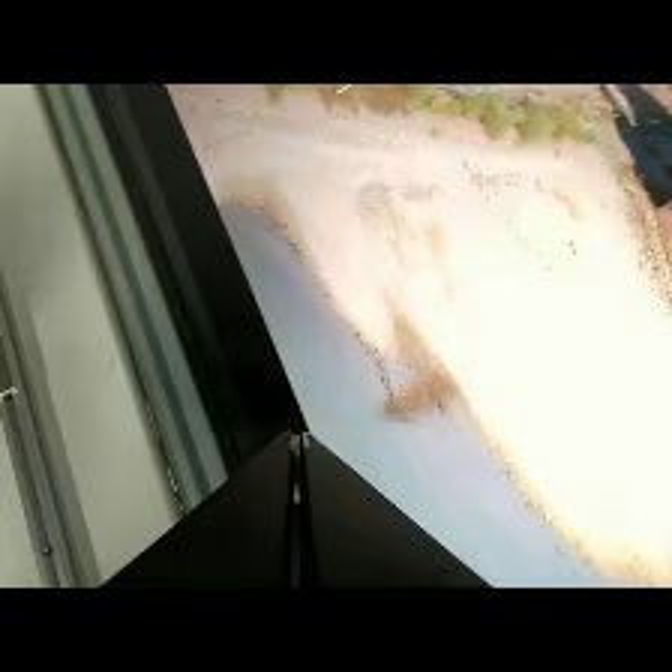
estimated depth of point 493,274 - 432 mm.
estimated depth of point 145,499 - 473 mm.
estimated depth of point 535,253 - 434 mm.
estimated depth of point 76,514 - 490 mm.
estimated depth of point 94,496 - 487 mm.
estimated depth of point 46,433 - 511 mm.
